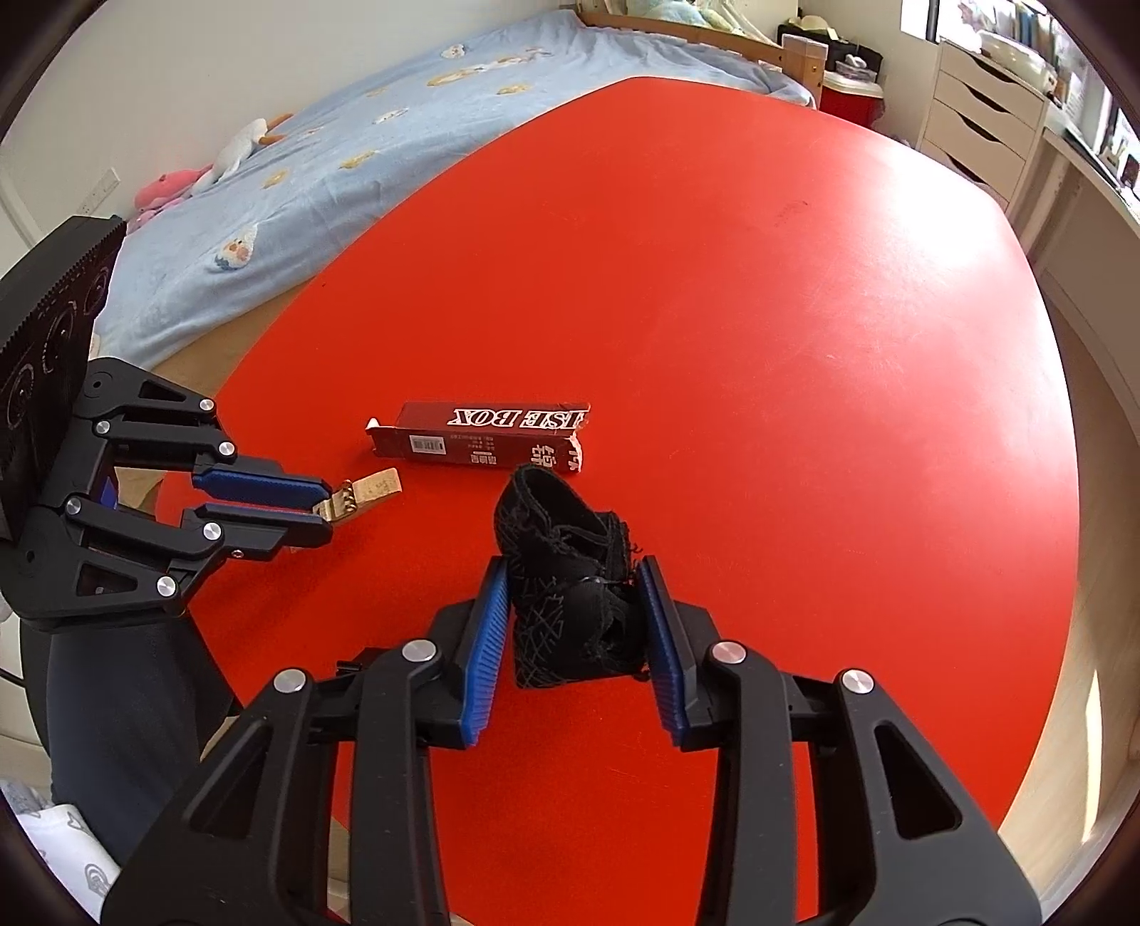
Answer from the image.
(1) What's the distance from my viewpoint to the red carton, in centimeters? No need to be exact. Just the number.
Solution: 17
(2) Width across the red carton, please. I need it in centimeters. No need to be exact. Just the number.
Solution: 2
